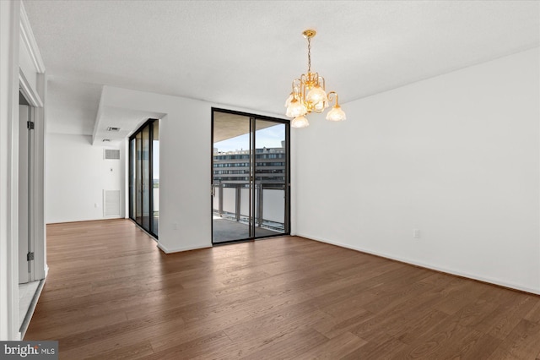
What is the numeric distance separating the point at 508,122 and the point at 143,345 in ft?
13.7

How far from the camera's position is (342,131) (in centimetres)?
491

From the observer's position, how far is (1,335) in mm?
1512

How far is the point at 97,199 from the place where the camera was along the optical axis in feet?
26.5

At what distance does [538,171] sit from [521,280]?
119 centimetres

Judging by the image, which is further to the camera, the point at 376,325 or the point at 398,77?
the point at 398,77

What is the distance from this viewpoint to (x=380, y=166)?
434cm

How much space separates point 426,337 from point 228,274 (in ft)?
7.20

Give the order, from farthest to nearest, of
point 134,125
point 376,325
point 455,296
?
point 134,125
point 455,296
point 376,325

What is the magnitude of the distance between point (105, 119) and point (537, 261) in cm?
641

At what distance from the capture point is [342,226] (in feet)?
16.2

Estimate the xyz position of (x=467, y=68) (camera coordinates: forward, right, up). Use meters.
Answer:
(3.37, 2.43, 1.38)

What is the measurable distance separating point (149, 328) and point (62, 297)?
4.13ft

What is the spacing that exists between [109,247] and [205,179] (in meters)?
2.08

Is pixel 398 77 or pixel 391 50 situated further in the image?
pixel 398 77

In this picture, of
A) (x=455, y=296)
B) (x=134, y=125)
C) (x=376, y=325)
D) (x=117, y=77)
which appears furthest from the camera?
(x=134, y=125)

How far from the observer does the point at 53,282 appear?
314 centimetres

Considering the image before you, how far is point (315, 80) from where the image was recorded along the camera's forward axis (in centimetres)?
277

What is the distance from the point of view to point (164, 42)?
2.77 metres

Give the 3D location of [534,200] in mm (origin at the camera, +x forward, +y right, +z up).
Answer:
(2885, 2797, -219)

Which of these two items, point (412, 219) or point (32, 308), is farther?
point (412, 219)

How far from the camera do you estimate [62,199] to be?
7.57m

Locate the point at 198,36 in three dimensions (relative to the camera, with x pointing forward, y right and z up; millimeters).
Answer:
(2662, -696, 1396)
